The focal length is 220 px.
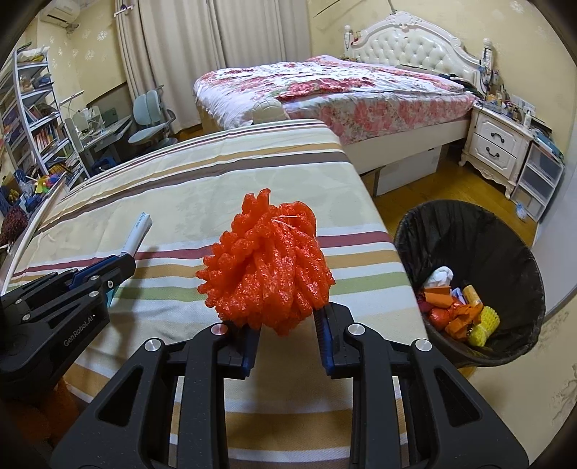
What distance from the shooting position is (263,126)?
0.398 metres

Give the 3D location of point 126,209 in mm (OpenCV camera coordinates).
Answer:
(-232, -33, 255)

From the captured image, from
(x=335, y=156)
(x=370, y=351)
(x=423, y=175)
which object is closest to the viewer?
(x=370, y=351)

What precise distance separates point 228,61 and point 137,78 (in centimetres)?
116.0

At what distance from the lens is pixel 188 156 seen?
0.345m

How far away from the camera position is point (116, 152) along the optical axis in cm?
198.0

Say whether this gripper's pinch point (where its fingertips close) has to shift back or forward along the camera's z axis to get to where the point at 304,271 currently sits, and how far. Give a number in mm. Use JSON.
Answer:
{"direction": "back", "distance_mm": 46}

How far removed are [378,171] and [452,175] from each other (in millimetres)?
800

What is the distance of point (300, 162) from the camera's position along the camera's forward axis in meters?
0.273

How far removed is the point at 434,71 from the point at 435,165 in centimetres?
108.9

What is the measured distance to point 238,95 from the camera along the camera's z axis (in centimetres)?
70.6

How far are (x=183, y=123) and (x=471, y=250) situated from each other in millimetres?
3072

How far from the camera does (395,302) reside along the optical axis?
0.136m

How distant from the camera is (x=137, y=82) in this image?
1705 millimetres

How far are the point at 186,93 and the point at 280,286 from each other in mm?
2995

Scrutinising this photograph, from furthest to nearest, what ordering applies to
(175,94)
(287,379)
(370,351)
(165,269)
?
(175,94)
(165,269)
(287,379)
(370,351)

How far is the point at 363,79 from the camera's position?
31.05 inches

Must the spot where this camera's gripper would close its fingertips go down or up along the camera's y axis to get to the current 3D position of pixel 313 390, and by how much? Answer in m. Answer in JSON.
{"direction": "down", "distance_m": 0.052}

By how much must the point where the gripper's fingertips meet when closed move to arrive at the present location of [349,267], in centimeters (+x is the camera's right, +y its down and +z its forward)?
(4.3, -1.1, 3.0)

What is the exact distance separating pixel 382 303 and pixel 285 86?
81.1 centimetres

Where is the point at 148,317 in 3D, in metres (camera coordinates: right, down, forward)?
(-0.110, 0.066, 0.138)

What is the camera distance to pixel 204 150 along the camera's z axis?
350 millimetres

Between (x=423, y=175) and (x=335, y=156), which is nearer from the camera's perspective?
(x=335, y=156)

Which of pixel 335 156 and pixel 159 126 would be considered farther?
pixel 159 126

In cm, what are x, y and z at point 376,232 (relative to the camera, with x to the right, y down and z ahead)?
(7.5, 0.0, 18.1)

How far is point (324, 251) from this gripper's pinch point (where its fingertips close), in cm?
5.3

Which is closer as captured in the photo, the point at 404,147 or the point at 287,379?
the point at 287,379
